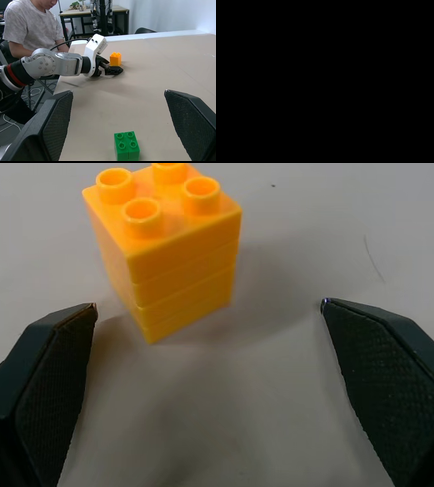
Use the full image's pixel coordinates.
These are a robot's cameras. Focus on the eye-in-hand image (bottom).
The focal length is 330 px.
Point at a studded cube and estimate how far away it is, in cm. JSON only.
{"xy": [163, 244], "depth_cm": 7.7}
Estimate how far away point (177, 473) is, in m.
0.08
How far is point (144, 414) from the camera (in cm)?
8.9
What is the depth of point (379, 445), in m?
0.07
